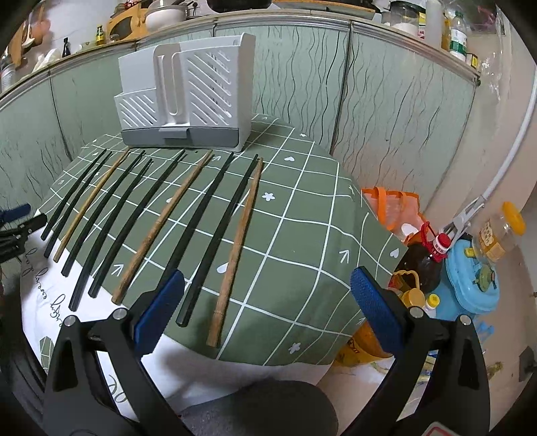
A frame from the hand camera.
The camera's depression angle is 46 degrees.
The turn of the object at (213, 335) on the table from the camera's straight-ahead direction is 5 degrees.
